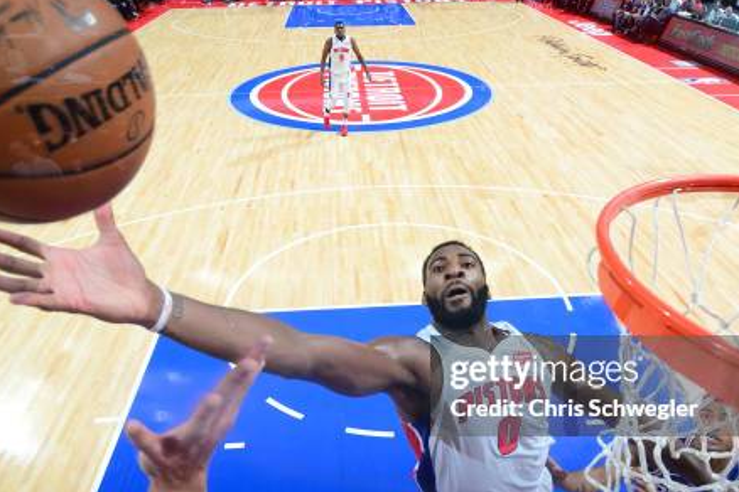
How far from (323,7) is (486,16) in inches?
178

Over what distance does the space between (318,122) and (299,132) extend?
50cm

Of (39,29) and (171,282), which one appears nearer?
(39,29)

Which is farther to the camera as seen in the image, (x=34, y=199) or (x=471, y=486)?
(x=471, y=486)

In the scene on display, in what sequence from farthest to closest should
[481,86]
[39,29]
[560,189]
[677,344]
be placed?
[481,86] → [560,189] → [677,344] → [39,29]

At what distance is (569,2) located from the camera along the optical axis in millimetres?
16686

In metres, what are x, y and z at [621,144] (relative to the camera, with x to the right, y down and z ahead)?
(2.99, -1.21, 7.65)

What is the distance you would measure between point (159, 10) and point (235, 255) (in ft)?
48.1

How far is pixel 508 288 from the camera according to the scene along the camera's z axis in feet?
15.4

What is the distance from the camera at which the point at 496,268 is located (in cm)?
495

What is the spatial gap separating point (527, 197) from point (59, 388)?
4.45m

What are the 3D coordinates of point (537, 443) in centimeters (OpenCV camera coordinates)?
(56, 66, 208)

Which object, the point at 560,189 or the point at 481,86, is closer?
the point at 560,189

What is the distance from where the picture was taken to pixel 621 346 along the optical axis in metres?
2.46

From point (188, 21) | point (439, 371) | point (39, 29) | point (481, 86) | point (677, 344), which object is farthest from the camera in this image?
point (188, 21)

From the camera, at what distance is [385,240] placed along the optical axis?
542 centimetres

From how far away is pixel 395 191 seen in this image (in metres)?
6.33

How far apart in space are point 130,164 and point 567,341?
116 inches

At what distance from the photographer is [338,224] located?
5685 millimetres

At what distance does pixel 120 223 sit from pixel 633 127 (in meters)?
6.36

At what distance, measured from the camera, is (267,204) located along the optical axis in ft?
19.9

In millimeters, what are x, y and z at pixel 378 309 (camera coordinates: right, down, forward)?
(64, 456, 4467)

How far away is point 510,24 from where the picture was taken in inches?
589
